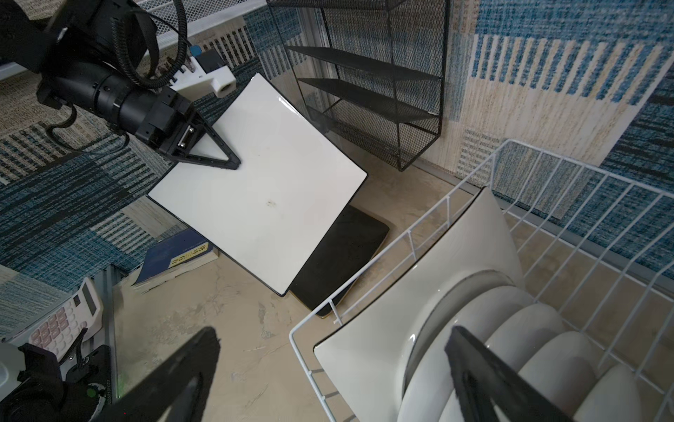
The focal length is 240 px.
* **the square plate at [379, 329] left-right relation to gripper:** Right.
* **the square plate at [379, 329] range from camera:** 179 mm.
